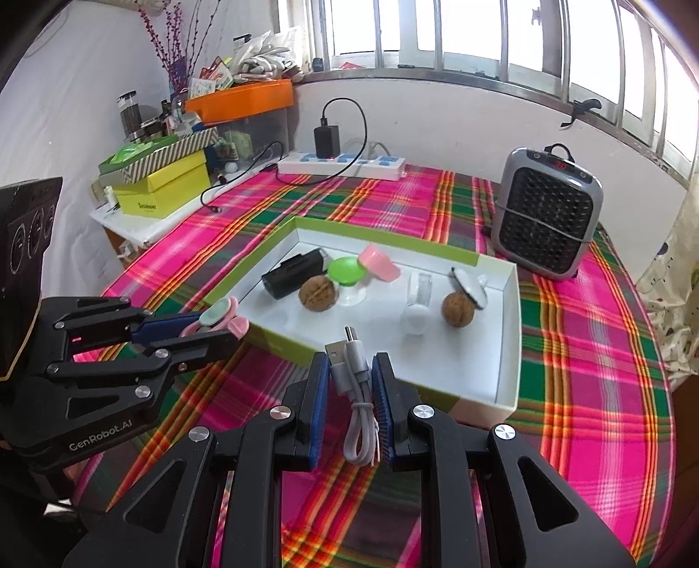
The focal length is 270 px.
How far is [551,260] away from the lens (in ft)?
0.736

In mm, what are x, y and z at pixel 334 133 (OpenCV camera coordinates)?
(-25, -307, 452)

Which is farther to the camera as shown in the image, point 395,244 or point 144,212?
point 144,212

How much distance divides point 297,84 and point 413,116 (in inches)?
12.68

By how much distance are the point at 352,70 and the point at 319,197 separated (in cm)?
37.8

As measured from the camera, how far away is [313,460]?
0.066m

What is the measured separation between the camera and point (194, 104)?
0.471 m

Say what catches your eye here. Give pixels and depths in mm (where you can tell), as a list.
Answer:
- coiled white USB cable (356, 393)
- pink-and-mint clip (219, 315): 141 mm
- green-rimmed box (507, 345): 179 mm

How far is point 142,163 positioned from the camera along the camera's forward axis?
0.334 meters

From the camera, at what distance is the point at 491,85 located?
0.357 m

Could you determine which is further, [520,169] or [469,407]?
[520,169]

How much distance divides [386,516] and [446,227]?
317 mm

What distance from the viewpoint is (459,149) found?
48.6cm

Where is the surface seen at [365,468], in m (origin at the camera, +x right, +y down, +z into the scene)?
(0.011, 0.108, 0.140)

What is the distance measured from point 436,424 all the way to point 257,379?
0.154 m

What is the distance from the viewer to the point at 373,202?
380 millimetres

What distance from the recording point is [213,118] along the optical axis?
18.73 inches

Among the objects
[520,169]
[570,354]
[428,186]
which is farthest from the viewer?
[428,186]
